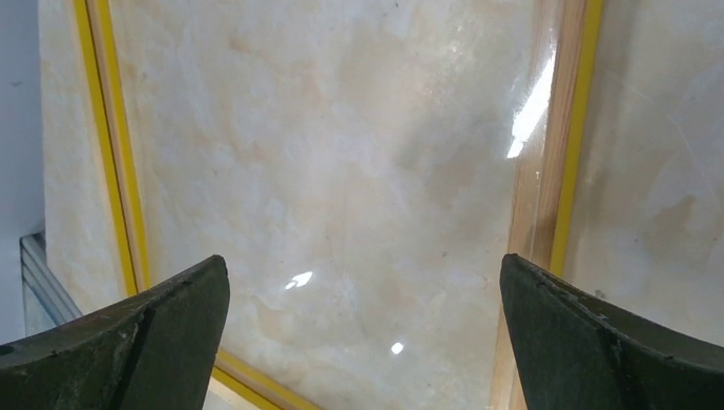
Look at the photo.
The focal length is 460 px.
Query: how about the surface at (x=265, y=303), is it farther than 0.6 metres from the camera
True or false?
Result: false
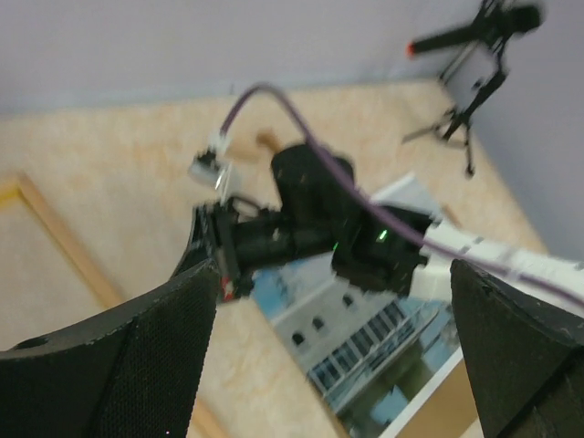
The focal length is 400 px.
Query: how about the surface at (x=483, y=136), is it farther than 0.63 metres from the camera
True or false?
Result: true
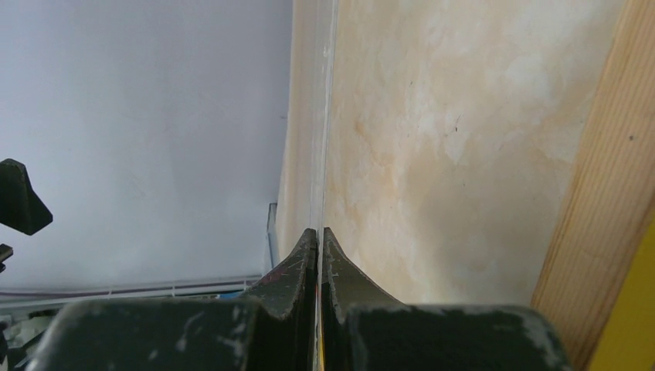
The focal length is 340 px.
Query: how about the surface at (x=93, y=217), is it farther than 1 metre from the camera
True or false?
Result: false
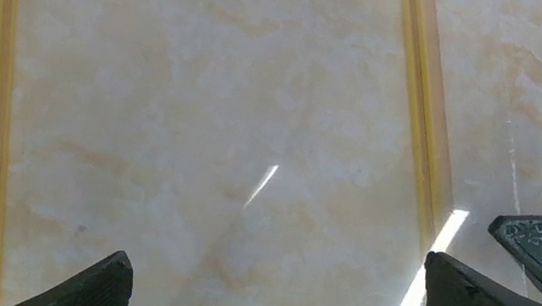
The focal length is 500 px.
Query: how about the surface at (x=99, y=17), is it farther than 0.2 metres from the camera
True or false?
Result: true
